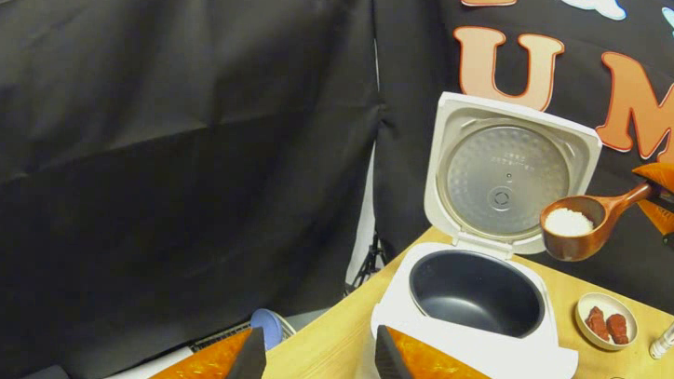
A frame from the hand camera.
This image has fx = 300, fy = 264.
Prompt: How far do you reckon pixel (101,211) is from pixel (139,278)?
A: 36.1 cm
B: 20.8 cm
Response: B

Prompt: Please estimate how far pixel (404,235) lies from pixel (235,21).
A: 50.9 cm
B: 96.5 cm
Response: B

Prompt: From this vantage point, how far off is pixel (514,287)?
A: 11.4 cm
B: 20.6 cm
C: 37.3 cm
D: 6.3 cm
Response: C

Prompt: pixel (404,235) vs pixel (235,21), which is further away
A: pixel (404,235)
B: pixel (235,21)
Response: A

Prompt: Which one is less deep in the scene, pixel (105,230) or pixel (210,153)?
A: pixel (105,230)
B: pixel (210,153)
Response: A

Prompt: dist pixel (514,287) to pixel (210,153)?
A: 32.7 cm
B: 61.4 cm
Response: B

